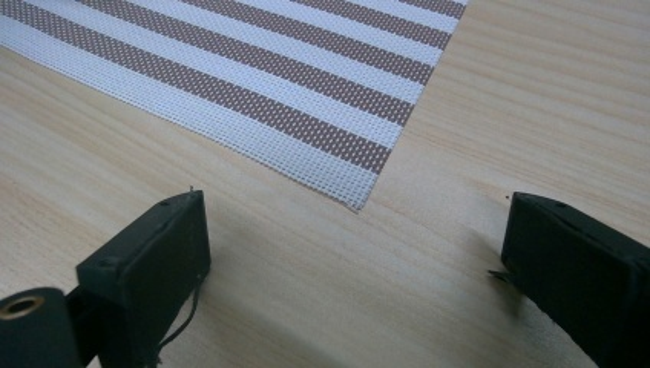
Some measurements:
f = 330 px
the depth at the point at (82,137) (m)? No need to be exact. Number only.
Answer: 0.12
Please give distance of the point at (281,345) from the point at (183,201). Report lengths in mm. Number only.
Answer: 45
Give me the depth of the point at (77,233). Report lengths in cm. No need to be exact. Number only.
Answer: 10
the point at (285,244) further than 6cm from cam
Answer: yes
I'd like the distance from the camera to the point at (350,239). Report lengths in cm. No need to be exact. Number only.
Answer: 10
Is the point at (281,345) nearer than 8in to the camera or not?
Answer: yes
